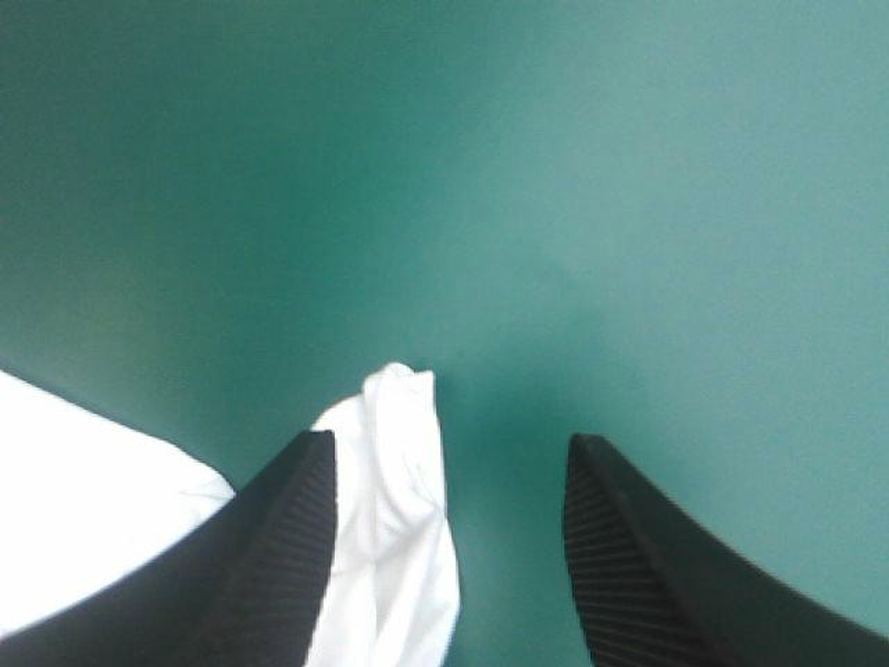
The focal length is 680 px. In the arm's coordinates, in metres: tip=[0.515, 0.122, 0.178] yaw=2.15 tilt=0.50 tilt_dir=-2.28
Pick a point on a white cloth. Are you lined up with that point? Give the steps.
White cloth: at (391, 605)
Spot straight below the gripper: (491, 437)
Error right in the picture ≈ -0.030 m
Error up in the picture ≈ -0.049 m
Picture right, in the arm's axes = (cos(yaw), sin(yaw)) = (cos(2.15), sin(2.15)) = (-0.547, 0.837)
Picture up, in the arm's axes = (-sin(yaw), cos(yaw)) = (-0.837, -0.547)
Move = error right · picture right + error up · picture up = -0.030 · (-0.547, 0.837) + (-0.049) · (-0.837, -0.547) = (0.057, 0.002) m
New position = tip + move = (0.515, 0.122) + (0.057, 0.002) = (0.572, 0.124) m
Distance to move = √(0.057² + 0.002²) = 0.057 m
Lined up (within 0.02 m)? 0.057 ≥ 0.02, so no
